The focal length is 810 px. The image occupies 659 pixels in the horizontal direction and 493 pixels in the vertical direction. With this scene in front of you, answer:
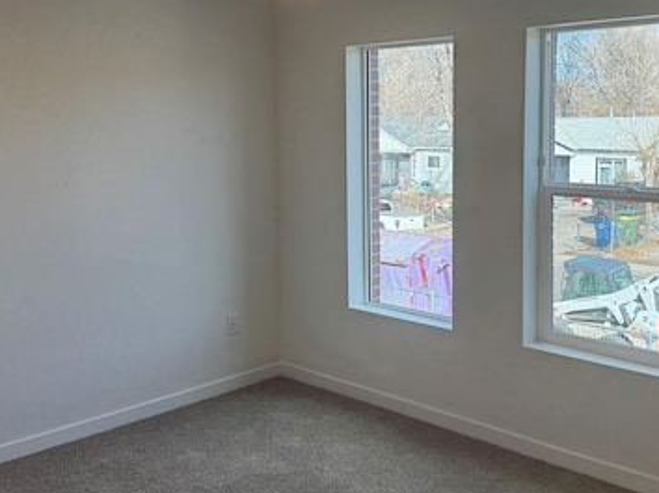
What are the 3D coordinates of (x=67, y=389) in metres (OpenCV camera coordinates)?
(-1.27, 0.69, 4.00)

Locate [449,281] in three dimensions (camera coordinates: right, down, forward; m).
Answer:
(0.61, 0.18, 4.15)

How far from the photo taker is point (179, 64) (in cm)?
423

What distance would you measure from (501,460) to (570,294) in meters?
0.81

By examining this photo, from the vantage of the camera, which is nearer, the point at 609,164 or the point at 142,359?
the point at 609,164

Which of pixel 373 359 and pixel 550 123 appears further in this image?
pixel 373 359

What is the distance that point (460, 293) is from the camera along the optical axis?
156 inches

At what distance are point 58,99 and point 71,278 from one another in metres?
0.86

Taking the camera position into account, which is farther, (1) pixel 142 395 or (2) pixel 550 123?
(1) pixel 142 395

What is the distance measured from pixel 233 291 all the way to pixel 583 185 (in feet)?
6.80

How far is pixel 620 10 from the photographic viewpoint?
3206 millimetres

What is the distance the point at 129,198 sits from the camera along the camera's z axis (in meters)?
4.13

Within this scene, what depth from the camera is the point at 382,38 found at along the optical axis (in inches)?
161

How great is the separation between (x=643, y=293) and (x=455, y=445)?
1.13 metres

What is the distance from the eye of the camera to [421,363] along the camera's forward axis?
420cm

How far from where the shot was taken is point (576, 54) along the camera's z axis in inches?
138

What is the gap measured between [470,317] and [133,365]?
174cm

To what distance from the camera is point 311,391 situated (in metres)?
4.67

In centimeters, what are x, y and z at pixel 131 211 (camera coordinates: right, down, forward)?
(-101, -18, 415)

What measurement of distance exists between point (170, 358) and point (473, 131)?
78.9 inches

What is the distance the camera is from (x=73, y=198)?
3908 mm
